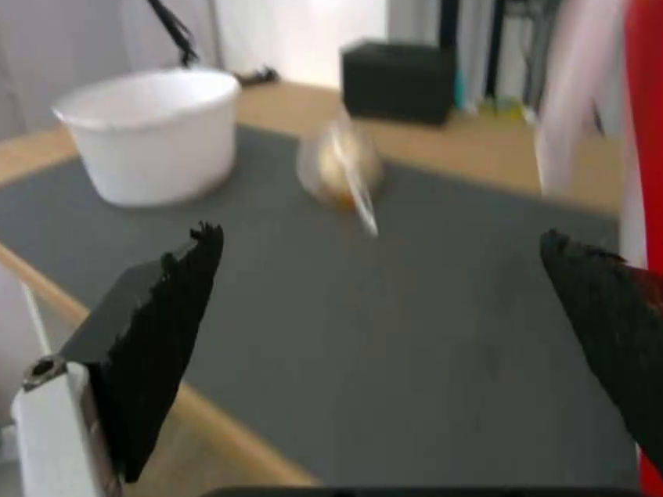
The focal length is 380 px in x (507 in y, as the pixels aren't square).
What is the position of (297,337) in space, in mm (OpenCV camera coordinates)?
(-31, 63, 362)

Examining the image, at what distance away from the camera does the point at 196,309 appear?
10.9cm

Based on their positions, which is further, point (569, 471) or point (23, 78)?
point (23, 78)

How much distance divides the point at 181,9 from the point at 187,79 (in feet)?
1.869

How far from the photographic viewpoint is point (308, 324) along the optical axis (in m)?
0.372

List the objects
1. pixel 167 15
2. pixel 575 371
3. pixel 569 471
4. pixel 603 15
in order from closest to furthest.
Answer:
pixel 603 15, pixel 569 471, pixel 575 371, pixel 167 15

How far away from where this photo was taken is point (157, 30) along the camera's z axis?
1204 millimetres

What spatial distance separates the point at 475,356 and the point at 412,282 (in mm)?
94

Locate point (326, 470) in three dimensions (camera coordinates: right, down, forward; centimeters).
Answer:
(-0.3, 11.8, 27.4)

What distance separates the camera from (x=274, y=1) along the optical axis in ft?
3.225

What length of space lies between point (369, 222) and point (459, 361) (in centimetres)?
18.6

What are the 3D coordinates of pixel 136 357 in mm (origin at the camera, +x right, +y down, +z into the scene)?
(-41, 17, 83)

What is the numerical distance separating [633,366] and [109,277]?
18.93 inches

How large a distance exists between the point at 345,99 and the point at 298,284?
432 millimetres

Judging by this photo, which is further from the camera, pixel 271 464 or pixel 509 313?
pixel 509 313

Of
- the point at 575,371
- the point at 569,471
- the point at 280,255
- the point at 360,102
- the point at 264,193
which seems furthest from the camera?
the point at 360,102

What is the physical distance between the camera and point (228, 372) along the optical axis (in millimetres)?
340

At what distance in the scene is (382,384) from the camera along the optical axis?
1.042 feet

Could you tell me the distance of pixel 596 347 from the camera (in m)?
0.095

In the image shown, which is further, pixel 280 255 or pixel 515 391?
pixel 280 255

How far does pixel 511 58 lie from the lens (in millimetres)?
1782

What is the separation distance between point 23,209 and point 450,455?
0.613m

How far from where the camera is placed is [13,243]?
50.2 cm
